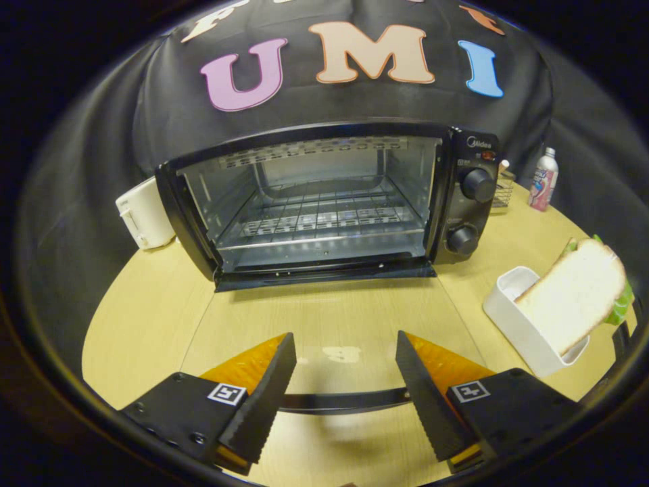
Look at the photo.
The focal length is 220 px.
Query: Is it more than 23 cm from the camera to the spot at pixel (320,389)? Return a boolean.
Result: False
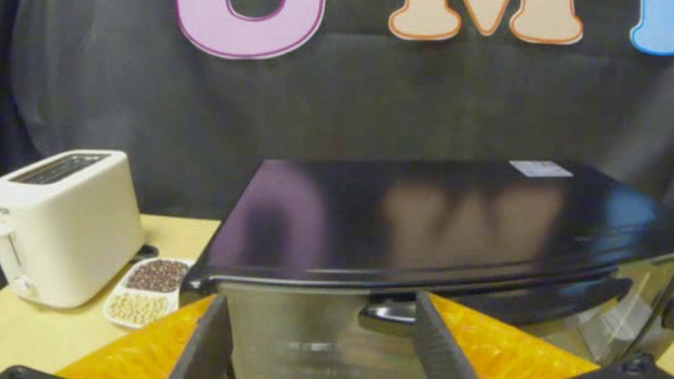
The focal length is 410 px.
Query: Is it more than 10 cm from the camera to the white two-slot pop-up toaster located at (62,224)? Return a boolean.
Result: True
